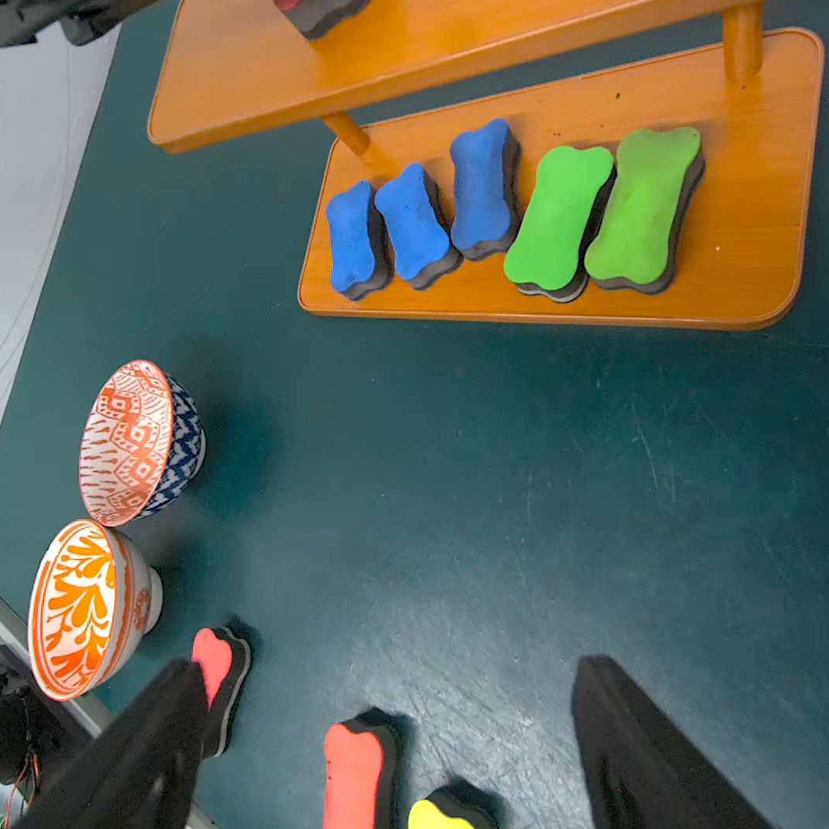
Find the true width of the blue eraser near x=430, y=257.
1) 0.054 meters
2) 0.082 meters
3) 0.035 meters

3

